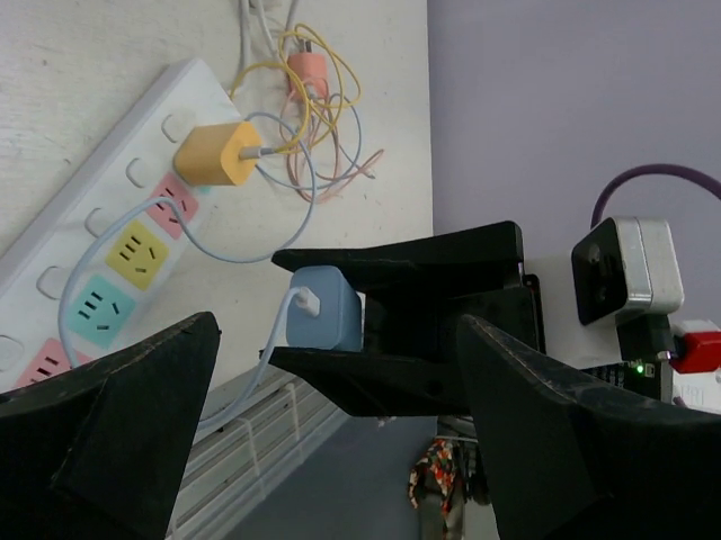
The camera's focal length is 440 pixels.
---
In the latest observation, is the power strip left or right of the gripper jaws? Left.
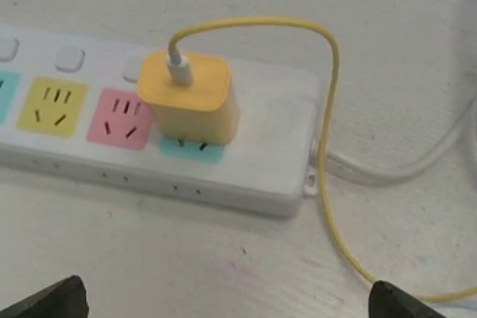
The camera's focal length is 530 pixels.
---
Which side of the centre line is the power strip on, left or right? Left.
